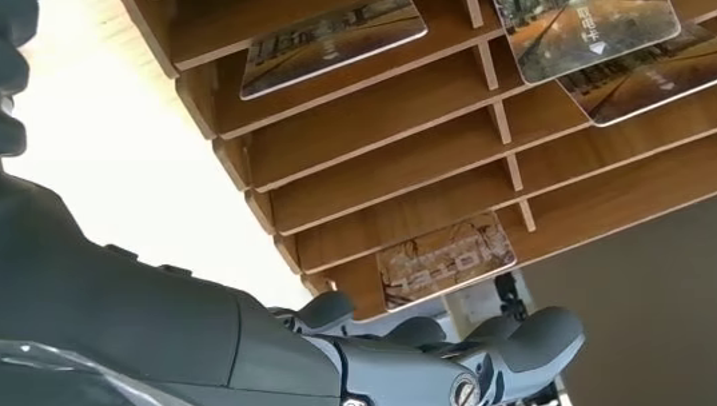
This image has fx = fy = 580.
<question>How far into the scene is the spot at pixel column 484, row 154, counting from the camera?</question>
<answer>Approx. 9.0in.</answer>
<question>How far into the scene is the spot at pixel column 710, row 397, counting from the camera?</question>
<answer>Approx. 11.1in.</answer>
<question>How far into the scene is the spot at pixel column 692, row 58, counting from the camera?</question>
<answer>Approx. 7.3in.</answer>
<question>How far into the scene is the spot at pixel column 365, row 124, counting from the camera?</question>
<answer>Approx. 8.8in.</answer>
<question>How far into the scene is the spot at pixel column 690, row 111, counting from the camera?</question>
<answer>Approx. 9.3in.</answer>
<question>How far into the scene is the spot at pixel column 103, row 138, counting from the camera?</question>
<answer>Approx. 13.4in.</answer>
